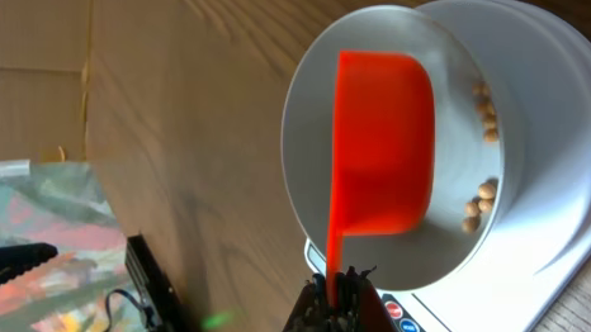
nearest pick (point 530,105, the bowl at pixel 305,129): Point 530,105
measured depth of point 86,72: 85.5 cm
camera range to point 168,179: 57.3 cm
camera-to-point 505,146 distance: 12.7 cm
direct distance point 86,72–point 505,146: 89.3 cm
point 69,103 compared to point 171,140, nearer: Point 171,140
point-to-point distance the bowl at pixel 305,129–point 530,105: 10.8 cm
